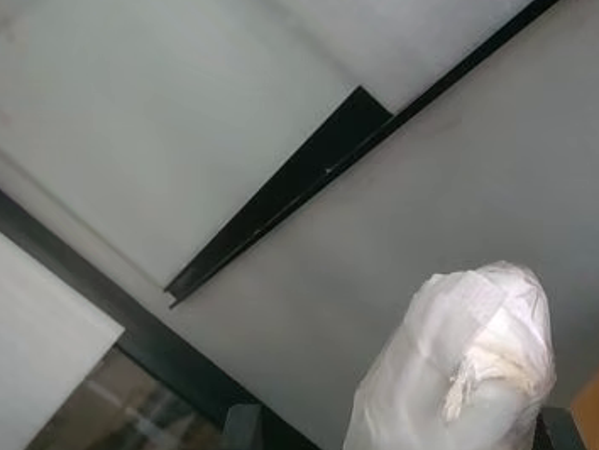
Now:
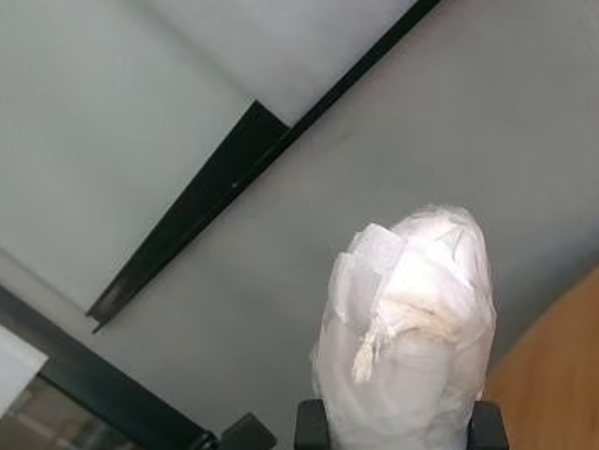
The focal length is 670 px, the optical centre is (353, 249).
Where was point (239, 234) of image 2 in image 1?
[327, 218]
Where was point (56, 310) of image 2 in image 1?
[135, 284]
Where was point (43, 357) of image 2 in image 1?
[120, 329]
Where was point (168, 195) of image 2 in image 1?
[258, 177]
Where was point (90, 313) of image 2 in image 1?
[168, 289]
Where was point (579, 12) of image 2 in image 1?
out of view
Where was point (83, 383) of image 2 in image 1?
[157, 355]
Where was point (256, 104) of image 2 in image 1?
[360, 89]
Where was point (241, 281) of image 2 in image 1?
[323, 265]
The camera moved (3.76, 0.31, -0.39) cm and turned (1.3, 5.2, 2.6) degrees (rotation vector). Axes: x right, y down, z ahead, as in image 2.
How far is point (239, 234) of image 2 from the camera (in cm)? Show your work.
Same point in image 1: (327, 218)
Lens distortion: small
With the camera's turn undone = (327, 218) rotated by (-1.3, -5.2, -2.6) degrees = (265, 236)
Disparity in x = 265 − 239 = 26 px
Pixels from centre = 265 − 353 = -88 px
Depth = (focal length × move right − pixels from centre × move ahead) / disparity = (670 × 3.76 − (-88) × (-0.39)) / 26 = (2519.2 − 34.32) / 26 = 2484.88 / 26 = 95.6 cm
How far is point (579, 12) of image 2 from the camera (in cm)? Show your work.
Same point in image 1: out of view, so can't triangulate
Depth by eye ≈ 44.7 cm
